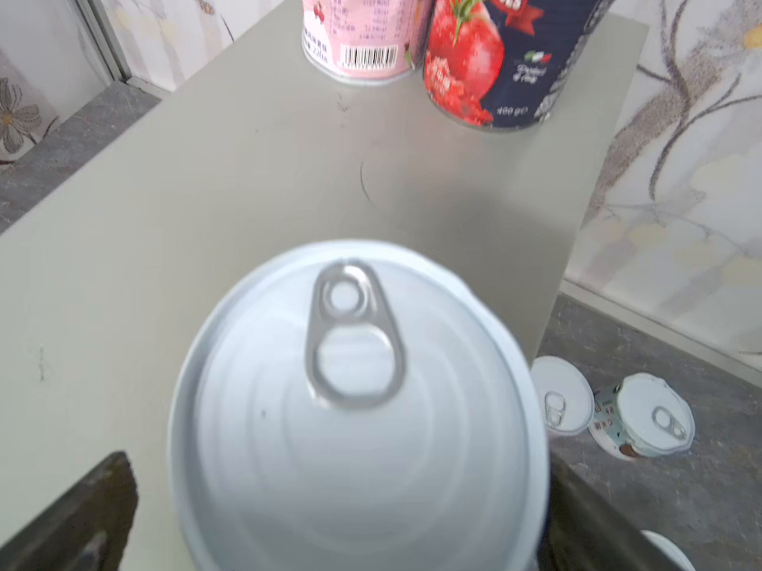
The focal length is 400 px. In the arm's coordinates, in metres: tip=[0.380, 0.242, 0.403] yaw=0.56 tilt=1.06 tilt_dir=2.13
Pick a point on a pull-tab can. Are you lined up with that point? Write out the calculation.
Pull-tab can: at (359, 429)
Going straight down, the gripper lands at: (323, 476)
Offset right in the image ≈ 0.007 m
Offset up in the image ≈ 0.006 m
Image right, in the arm's axes = (cos(yaw), sin(yaw)) = (cos(0.56), sin(0.56)) = (0.847, 0.531)
Image up, in the arm's axes = (-sin(yaw), cos(yaw)) = (-0.531, 0.847)
Move = offset right × image right + offset up × image up = 0.007 × (0.847, 0.531) + 0.006 × (-0.531, 0.847) = (0.003, 0.009) m
Target = tip + move = (0.380, 0.242) + (0.003, 0.009) = (0.383, 0.251) m
Length of the move = √(0.003² + 0.009²) = 0.009 m
Lined up (within 0.02 m)? 0.009 < 0.02, so yes
